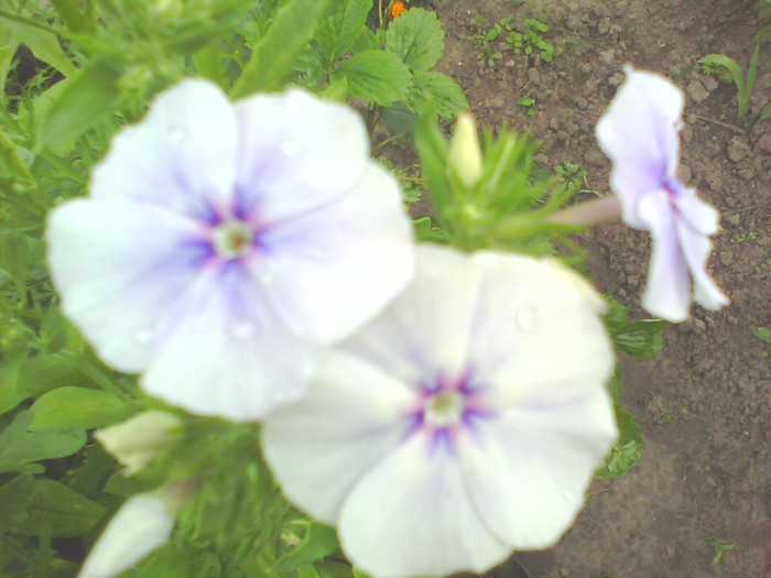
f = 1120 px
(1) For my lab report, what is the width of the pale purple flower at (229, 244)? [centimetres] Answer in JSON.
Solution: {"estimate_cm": 3}
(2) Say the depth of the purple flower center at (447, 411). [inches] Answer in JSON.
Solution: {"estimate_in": 4}
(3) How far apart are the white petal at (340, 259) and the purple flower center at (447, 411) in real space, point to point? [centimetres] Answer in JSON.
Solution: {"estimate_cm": 2}
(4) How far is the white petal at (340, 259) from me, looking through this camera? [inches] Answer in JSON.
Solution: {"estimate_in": 4}
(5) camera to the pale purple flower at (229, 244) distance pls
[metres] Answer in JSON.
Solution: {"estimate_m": 0.11}
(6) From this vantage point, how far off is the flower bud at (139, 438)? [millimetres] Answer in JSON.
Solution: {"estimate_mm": 105}
